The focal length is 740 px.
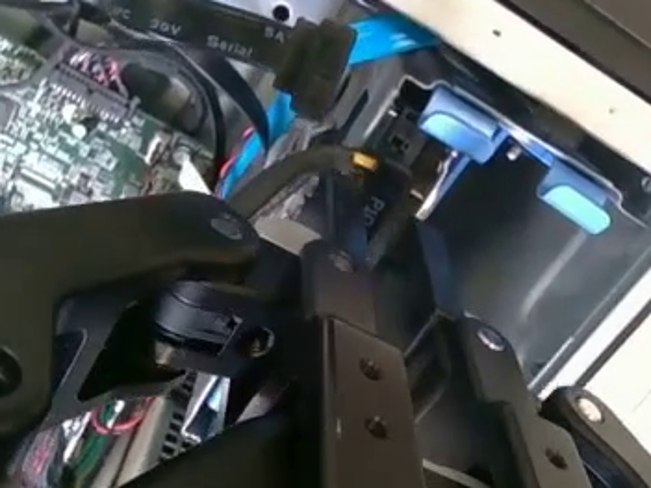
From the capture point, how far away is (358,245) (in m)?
0.130

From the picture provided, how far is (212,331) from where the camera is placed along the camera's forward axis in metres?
0.108

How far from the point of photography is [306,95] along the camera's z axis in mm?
115

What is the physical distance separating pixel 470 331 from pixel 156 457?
0.178 meters

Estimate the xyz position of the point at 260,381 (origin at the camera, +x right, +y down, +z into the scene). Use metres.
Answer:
(-0.010, 0.021, 0.111)

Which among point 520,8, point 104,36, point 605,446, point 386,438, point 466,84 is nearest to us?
point 386,438

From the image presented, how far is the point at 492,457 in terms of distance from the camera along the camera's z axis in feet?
0.312

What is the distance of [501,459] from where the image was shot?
93mm

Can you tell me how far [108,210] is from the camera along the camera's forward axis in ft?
0.335

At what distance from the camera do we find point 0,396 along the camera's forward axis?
0.227 ft

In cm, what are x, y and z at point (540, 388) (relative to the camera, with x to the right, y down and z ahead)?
(5.2, 3.5, 17.5)

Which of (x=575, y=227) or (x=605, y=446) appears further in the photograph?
(x=575, y=227)

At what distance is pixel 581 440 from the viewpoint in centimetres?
10.8

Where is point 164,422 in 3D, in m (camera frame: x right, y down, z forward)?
(-0.062, 0.068, 0.282)

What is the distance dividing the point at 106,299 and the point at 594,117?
0.325 ft

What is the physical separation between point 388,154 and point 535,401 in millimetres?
71

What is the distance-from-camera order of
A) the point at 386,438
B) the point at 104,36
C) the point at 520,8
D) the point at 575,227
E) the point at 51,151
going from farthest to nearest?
the point at 51,151, the point at 104,36, the point at 575,227, the point at 520,8, the point at 386,438

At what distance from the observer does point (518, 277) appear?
0.718 feet

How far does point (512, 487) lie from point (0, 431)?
0.189 ft

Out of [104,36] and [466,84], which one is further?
[104,36]

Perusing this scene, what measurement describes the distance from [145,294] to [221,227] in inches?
0.78

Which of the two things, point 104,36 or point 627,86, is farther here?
point 104,36
